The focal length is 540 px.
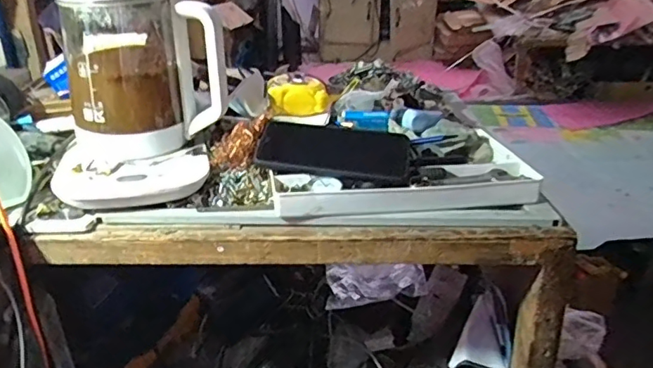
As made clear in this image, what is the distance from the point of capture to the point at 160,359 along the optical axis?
2.793ft

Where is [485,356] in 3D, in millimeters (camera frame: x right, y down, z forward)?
(193, 212, 718)

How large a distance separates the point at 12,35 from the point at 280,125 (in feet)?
2.26

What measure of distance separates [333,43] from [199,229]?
237.4cm

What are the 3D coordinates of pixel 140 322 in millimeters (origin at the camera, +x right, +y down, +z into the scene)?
(-306, 226, 870)

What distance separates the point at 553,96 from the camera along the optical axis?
231.7 cm

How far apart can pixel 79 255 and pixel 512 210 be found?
44.2cm

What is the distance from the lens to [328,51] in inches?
110.12

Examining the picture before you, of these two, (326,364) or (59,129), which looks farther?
(326,364)

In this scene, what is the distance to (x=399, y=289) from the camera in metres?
0.77

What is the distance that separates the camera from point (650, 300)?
1722mm

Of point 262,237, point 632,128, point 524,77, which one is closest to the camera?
point 262,237

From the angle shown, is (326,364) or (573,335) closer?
(326,364)

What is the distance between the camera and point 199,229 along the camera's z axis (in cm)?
54.0

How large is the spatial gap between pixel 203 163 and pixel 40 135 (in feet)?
0.79

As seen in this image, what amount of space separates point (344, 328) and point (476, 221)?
35.6 centimetres

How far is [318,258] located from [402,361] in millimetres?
370

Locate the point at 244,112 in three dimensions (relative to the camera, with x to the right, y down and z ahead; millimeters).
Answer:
(-101, -87, 642)

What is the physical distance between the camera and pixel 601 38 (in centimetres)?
205.9

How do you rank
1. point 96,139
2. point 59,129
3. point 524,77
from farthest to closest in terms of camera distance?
point 524,77, point 59,129, point 96,139

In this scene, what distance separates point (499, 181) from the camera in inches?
22.57

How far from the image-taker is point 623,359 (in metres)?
1.57

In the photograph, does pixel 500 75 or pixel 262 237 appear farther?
pixel 500 75
